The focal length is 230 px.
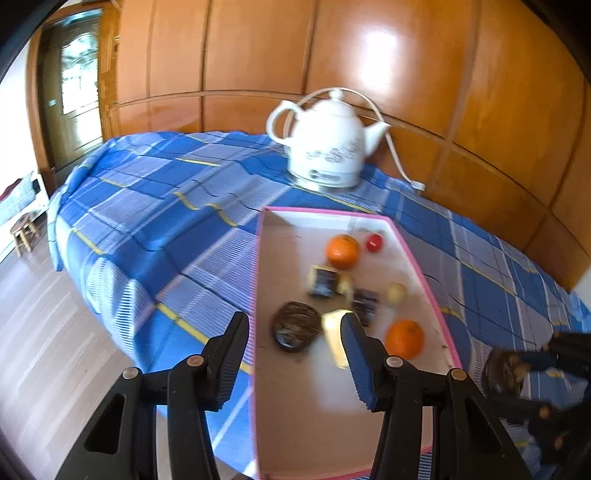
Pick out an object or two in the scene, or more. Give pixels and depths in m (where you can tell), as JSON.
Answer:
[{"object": "yellow wedge", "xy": [334, 338]}, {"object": "small red fruit", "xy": [373, 243], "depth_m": 0.283}, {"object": "white kettle", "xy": [331, 144], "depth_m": 0.352}]

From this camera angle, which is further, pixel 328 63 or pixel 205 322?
pixel 328 63

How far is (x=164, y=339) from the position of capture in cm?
18.2

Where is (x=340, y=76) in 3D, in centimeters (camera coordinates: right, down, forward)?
(11.3, -44.2, 41.7)

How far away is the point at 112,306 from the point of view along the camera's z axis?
0.631ft

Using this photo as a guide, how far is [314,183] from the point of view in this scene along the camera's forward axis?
1.336ft

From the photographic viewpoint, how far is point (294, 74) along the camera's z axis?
1.487 ft

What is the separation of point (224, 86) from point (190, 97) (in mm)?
170

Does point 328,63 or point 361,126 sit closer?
point 361,126

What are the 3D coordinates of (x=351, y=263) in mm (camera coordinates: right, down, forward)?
(66, 7, 256)

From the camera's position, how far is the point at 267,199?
36.8 centimetres

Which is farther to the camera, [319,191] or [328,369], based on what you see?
[319,191]

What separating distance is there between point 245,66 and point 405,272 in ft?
2.221

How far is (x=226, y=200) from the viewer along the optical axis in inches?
13.21

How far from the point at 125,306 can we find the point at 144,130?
1.053 meters

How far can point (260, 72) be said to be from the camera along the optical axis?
18.84 inches

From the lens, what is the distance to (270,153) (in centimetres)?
49.8

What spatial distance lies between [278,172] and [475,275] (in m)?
0.433
